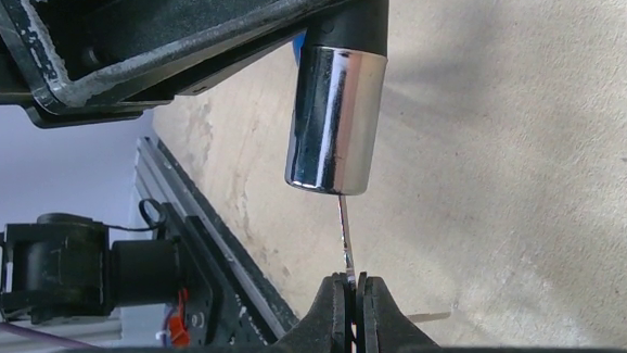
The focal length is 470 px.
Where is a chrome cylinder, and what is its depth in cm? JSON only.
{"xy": [340, 75], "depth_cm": 12.3}
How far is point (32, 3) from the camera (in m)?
0.104
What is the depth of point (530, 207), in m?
0.162
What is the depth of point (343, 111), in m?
0.125
